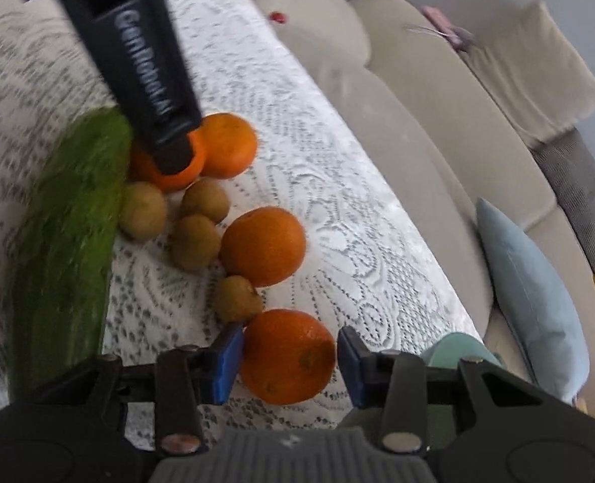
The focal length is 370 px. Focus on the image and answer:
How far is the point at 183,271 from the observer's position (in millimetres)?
189

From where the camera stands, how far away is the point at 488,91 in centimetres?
112.5

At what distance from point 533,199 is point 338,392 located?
1.17m

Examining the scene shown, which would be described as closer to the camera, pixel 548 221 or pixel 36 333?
pixel 36 333

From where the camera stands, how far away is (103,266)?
121mm

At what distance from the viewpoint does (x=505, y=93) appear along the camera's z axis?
3.614 feet

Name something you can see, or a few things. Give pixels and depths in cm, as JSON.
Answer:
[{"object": "green cucumber", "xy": [66, 249], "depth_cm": 10.9}]

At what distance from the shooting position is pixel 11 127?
0.15 meters

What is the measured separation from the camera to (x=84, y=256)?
4.46 inches

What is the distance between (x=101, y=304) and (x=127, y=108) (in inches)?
2.74

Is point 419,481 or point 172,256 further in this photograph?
point 172,256

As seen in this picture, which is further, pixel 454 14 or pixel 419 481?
pixel 454 14

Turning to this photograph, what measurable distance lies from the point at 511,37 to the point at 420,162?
847 millimetres

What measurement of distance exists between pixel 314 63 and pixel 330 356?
606 millimetres

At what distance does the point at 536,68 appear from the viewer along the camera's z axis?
3.375ft

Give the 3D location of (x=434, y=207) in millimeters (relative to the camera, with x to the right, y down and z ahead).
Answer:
(239, -59, 631)

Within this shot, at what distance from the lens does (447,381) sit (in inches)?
3.43

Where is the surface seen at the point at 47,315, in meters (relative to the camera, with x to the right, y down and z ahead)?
(-0.078, 0.023, 0.097)
